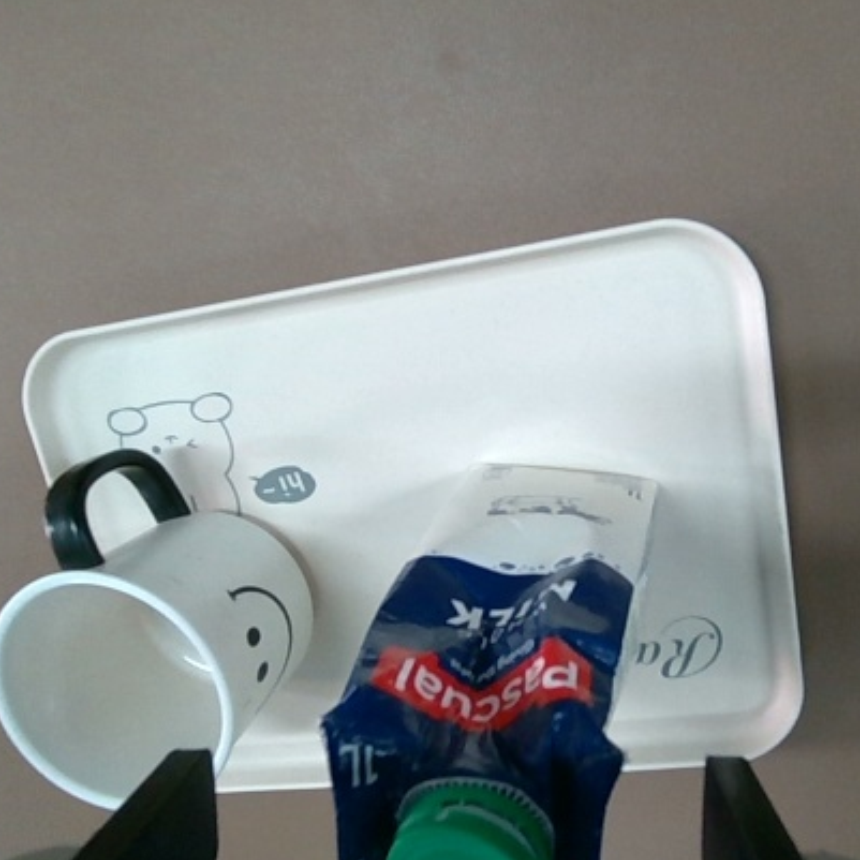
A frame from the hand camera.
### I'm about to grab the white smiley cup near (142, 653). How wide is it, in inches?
3.4 in.

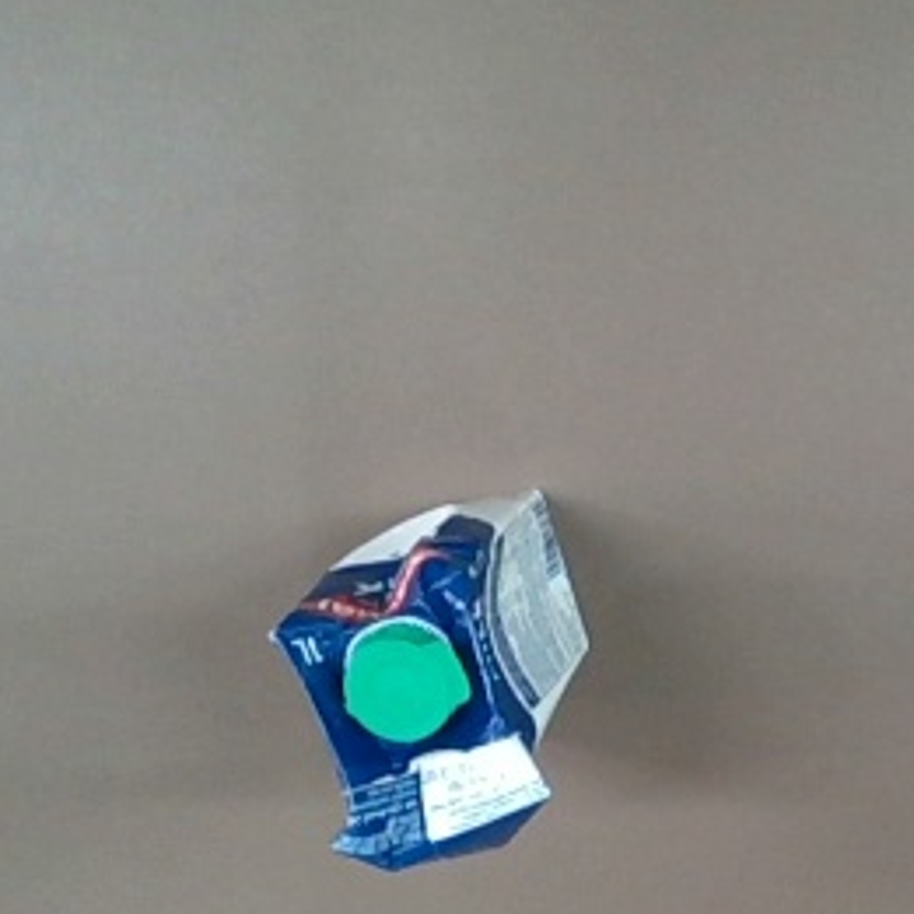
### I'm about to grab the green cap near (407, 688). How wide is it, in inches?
1.3 in.

